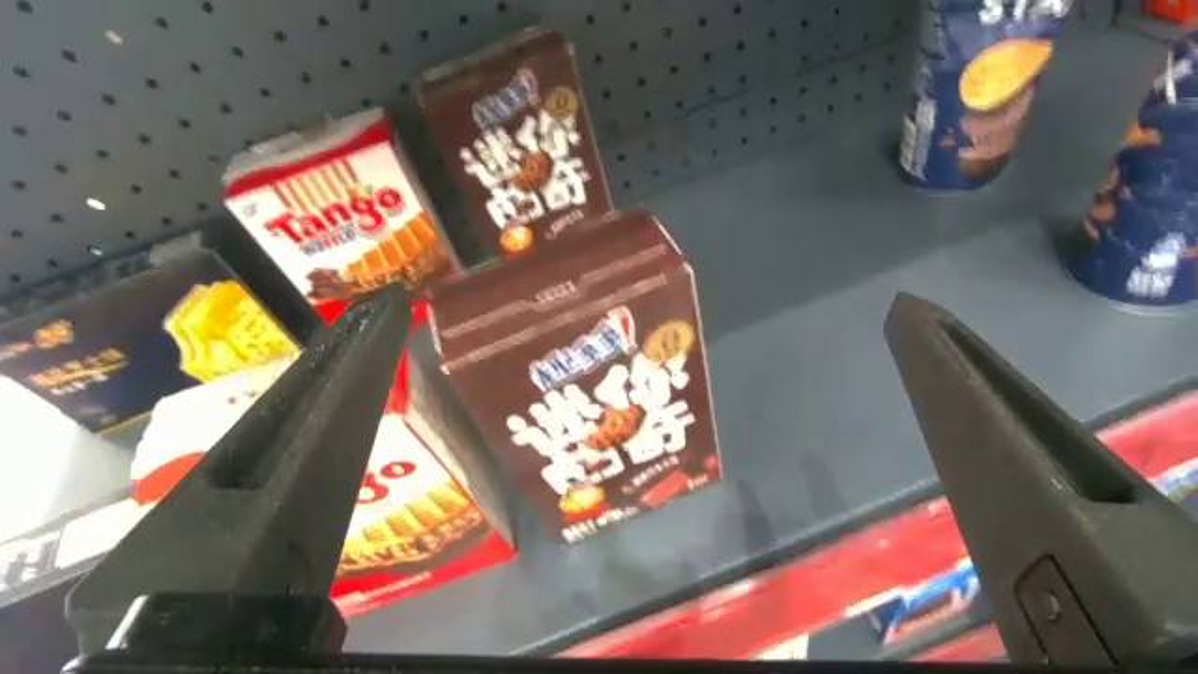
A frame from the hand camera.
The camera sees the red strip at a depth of 30 centimetres.
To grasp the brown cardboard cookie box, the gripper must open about 9 centimetres.
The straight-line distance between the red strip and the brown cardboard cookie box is 16 centimetres.
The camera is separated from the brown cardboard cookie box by 23 centimetres.
